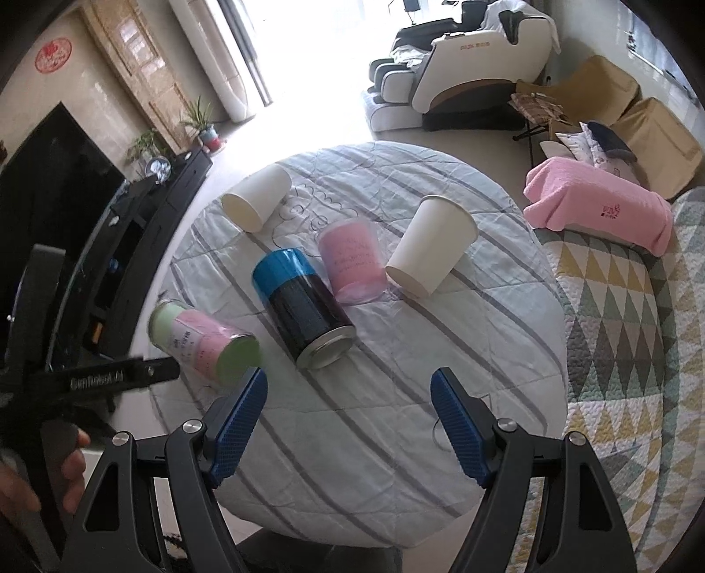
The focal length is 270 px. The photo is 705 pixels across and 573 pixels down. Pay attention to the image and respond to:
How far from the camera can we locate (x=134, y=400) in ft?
3.526

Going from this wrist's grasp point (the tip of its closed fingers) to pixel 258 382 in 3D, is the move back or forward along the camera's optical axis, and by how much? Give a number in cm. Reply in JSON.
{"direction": "back", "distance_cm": 2.1}

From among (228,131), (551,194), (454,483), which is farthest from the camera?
(228,131)

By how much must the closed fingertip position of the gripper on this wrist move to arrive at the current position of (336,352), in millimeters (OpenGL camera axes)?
(-12, -11, -122)

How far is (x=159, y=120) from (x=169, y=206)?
2.504ft

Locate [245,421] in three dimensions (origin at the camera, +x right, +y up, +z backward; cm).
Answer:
(-3.9, -4.5, -9.1)

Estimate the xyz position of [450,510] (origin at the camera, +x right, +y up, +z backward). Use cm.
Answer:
(9.5, -19.3, -18.3)

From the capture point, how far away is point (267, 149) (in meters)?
1.658

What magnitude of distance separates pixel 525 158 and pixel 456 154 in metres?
0.470

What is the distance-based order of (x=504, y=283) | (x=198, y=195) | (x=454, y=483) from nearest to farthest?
(x=454, y=483)
(x=504, y=283)
(x=198, y=195)

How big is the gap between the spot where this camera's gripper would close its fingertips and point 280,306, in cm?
12.9

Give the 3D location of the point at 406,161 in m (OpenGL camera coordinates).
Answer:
(0.086, 0.209, -0.361)

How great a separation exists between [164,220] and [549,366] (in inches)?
73.59

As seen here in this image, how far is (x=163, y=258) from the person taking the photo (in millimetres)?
1400

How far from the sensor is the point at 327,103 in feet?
6.066

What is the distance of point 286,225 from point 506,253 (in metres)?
0.282

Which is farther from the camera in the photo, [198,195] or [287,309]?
[198,195]

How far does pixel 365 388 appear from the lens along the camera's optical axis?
0.248 m

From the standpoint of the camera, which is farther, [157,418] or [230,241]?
[230,241]

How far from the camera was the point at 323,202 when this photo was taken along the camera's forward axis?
35.7cm

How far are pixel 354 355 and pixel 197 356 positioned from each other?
0.503 ft

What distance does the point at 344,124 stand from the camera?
1635 mm

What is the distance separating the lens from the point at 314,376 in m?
0.262

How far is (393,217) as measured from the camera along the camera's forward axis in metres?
0.324

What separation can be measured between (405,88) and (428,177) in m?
1.376

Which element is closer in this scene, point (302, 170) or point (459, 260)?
point (459, 260)

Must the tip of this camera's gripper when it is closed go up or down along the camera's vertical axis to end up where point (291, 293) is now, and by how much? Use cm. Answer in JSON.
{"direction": "up", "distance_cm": 4.4}
